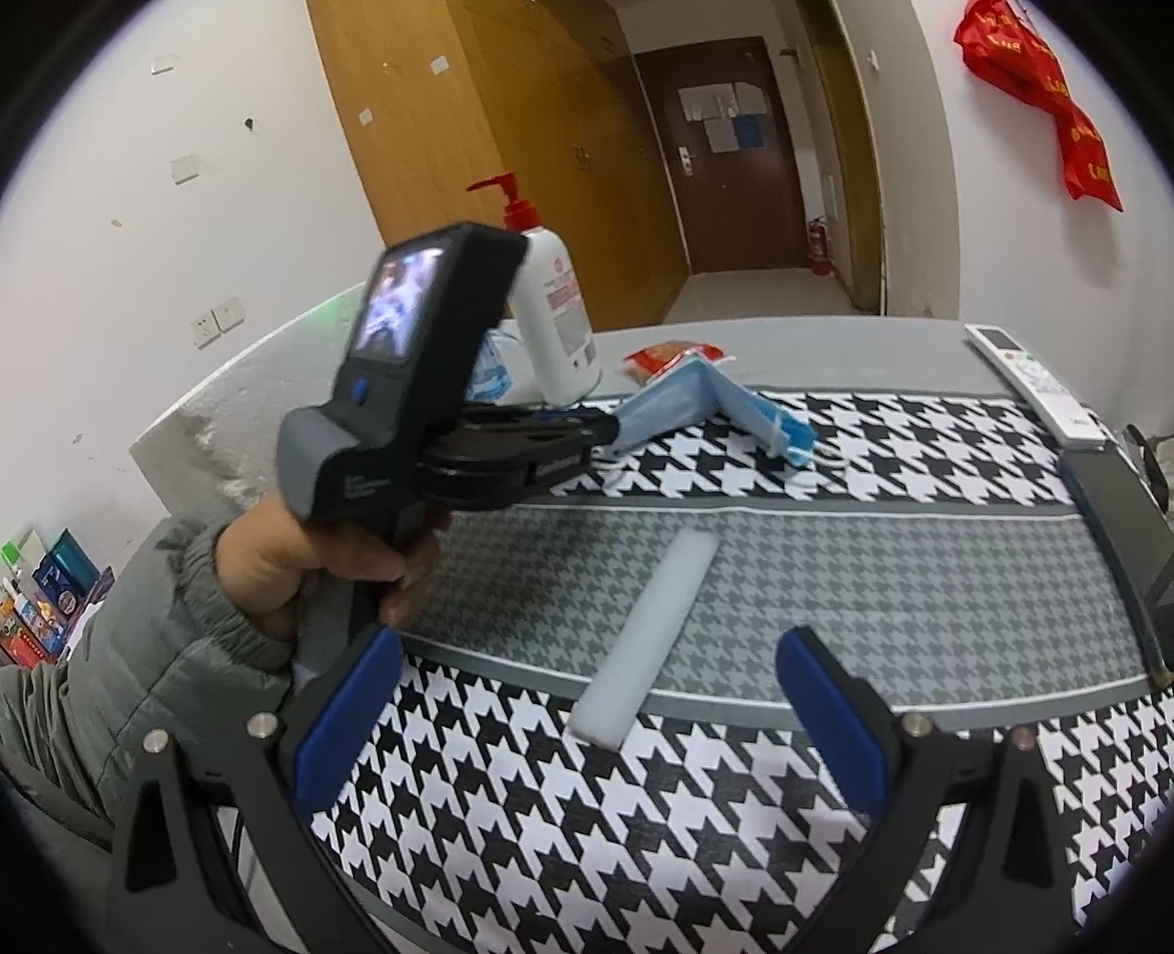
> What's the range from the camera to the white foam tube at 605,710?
Around 154 mm
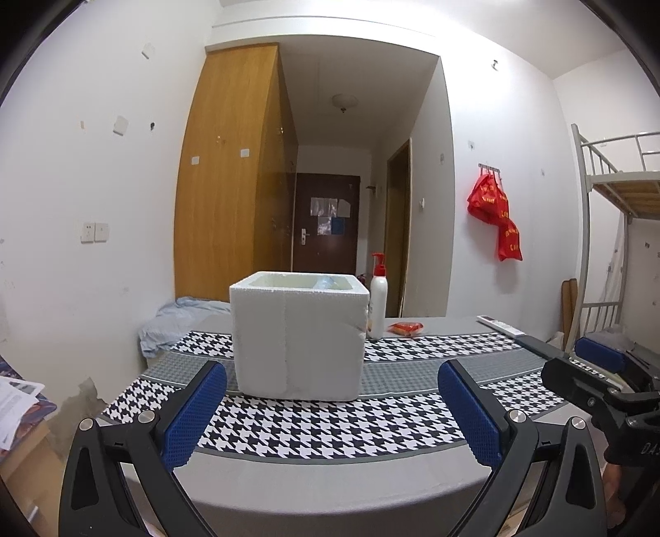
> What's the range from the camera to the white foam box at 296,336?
Around 317 mm
